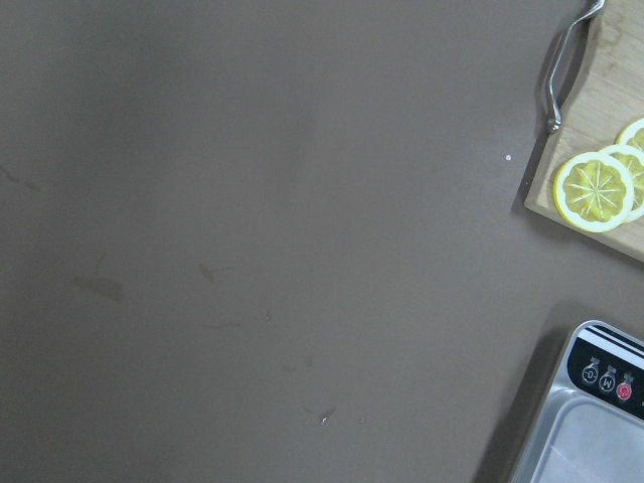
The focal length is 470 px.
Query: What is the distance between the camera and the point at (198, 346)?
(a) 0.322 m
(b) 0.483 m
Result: a
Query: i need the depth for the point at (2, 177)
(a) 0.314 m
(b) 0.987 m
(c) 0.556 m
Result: a
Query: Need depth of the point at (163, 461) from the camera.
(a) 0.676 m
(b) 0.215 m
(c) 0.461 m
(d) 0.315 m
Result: d
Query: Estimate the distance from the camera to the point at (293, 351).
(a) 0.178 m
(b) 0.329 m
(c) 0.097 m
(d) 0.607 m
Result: b
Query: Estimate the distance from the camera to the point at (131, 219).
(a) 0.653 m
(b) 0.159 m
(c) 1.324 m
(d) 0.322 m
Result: d
